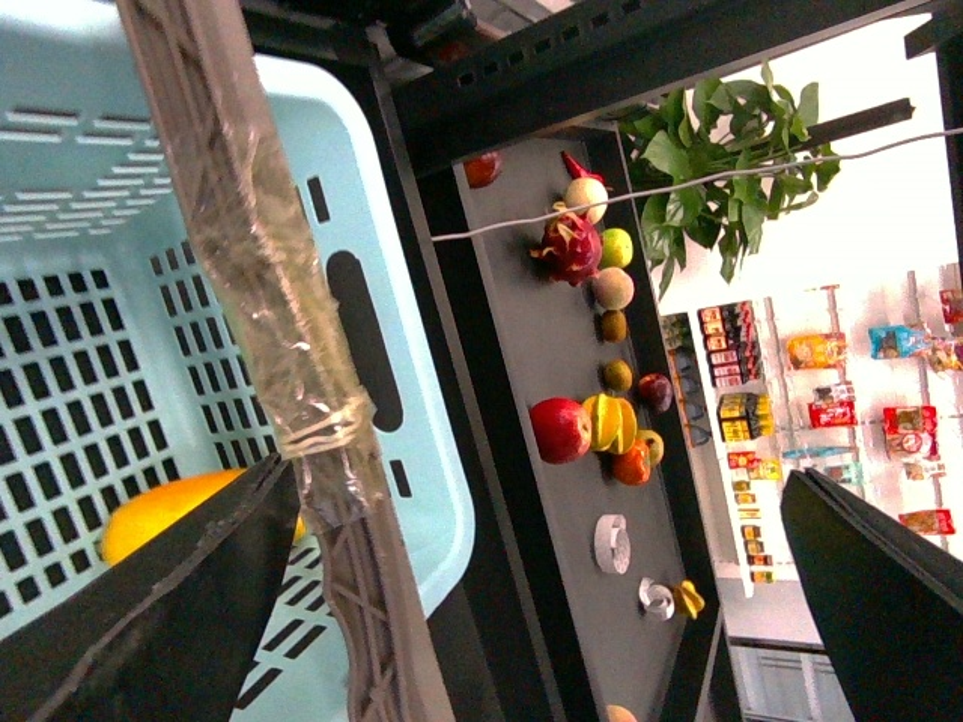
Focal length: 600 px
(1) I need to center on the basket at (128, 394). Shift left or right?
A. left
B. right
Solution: A
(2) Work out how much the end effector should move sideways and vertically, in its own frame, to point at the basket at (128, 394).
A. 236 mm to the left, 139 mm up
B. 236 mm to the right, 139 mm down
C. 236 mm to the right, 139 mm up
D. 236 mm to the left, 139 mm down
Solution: D
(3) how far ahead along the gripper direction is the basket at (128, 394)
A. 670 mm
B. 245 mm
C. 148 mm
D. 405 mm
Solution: B
